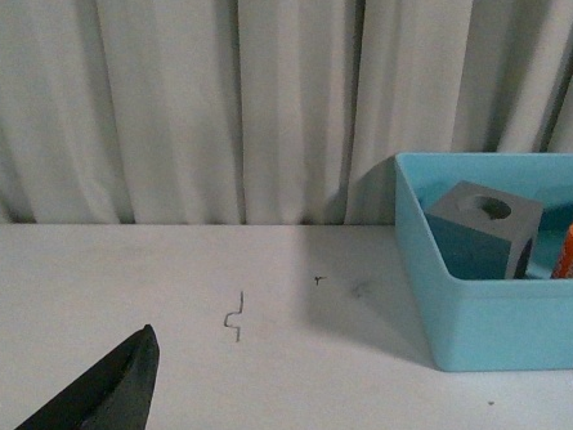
Q: how far away is the point at (x=399, y=168) from the point at (x=510, y=128)
(in cm) Leave out the unit.
A: 13.7
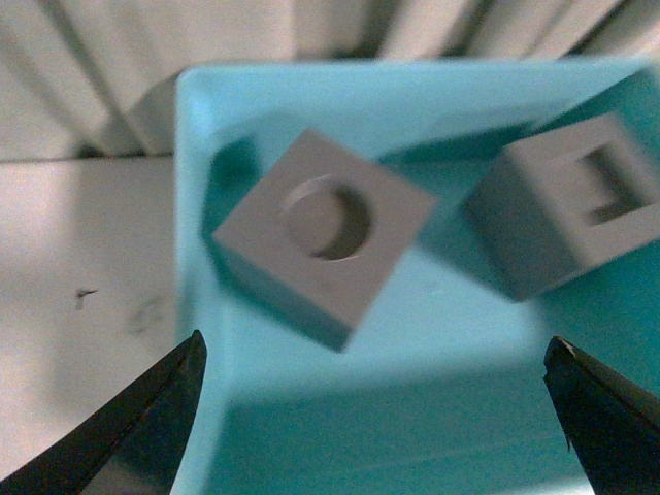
Q: how far away is the point at (x=417, y=398) from the point at (x=484, y=27)
(in cm) Leave out the unit.
A: 23.6
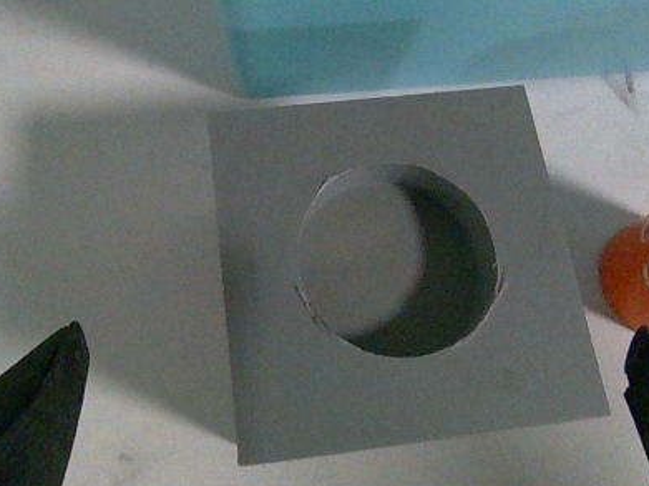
Q: how far away is the point at (x=50, y=430) from the point at (x=429, y=415)
(in cm) Leave out the unit.
A: 9.5
